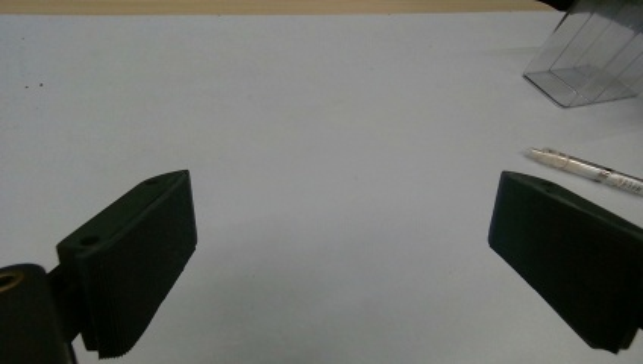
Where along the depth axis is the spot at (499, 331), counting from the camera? approx. 17 cm
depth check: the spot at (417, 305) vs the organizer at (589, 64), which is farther the organizer at (589, 64)
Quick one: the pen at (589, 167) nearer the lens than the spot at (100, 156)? nope
